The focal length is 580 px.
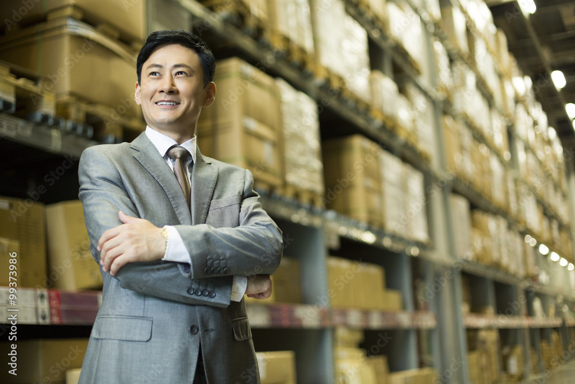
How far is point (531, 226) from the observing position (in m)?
10.7

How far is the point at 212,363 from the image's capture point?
1376mm

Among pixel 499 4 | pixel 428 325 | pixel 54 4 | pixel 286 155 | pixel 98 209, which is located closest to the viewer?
pixel 98 209

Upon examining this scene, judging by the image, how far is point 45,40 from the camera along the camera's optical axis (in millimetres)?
2182

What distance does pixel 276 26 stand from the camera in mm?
3494

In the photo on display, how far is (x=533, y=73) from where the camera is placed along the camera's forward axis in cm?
1373

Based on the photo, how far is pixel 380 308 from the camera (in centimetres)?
470

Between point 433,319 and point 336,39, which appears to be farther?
point 433,319

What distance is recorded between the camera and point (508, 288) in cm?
954

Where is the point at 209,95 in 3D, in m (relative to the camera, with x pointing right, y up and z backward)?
(-0.23, 0.28, -1.69)

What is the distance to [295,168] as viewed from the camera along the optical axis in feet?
11.4

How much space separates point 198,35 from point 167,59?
1698mm

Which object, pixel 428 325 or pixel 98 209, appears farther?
pixel 428 325

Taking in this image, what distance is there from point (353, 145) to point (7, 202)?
2.90 metres

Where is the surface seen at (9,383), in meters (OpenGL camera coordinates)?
(-0.90, -0.62, -1.88)

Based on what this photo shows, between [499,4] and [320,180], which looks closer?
[320,180]

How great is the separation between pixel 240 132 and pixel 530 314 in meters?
9.77

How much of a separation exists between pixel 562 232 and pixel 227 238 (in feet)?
52.9

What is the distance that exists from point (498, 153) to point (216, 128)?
6929mm

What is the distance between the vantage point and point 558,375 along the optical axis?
10.4 m

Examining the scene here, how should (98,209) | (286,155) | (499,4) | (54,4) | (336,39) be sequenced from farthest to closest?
1. (499,4)
2. (336,39)
3. (286,155)
4. (54,4)
5. (98,209)

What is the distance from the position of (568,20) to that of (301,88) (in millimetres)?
9752

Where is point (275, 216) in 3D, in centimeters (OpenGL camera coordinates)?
(-7, -14, -331)
